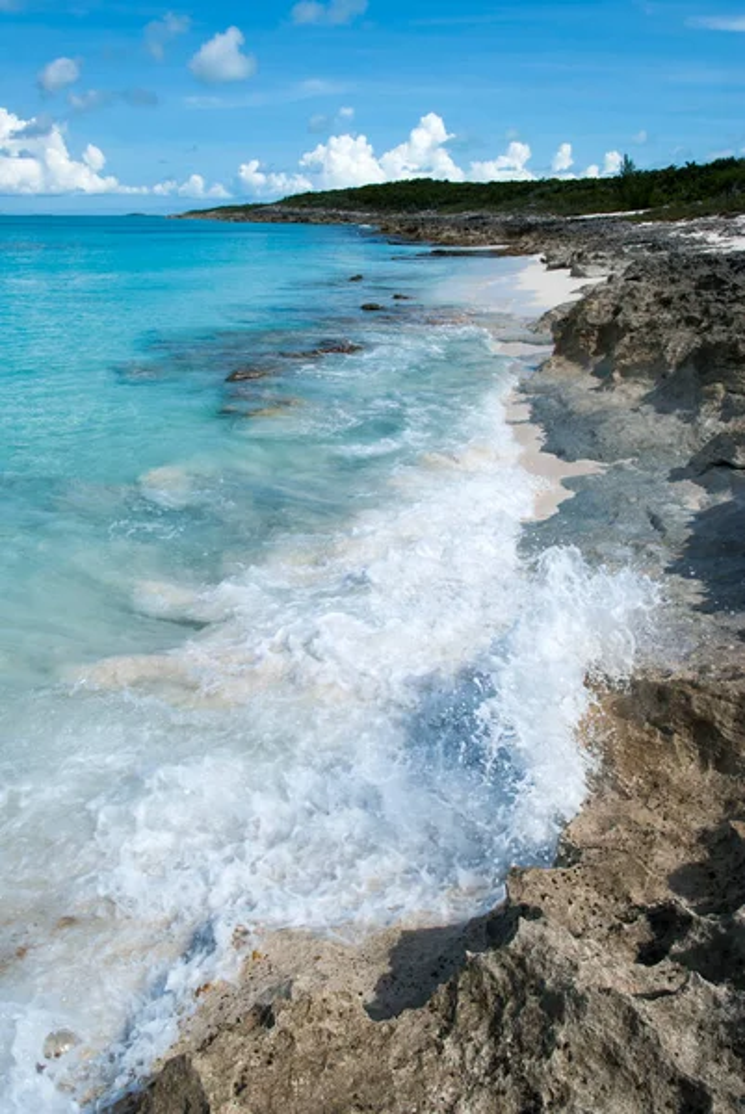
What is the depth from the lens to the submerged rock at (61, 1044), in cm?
309.4
